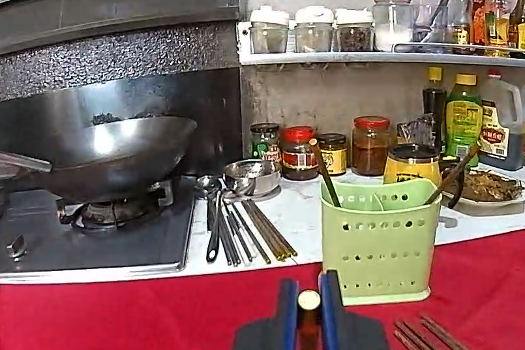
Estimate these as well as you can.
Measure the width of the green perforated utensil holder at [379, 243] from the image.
about 13.1 centimetres

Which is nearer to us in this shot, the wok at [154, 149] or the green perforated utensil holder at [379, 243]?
the green perforated utensil holder

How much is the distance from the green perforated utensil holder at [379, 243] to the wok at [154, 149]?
about 37.9 centimetres

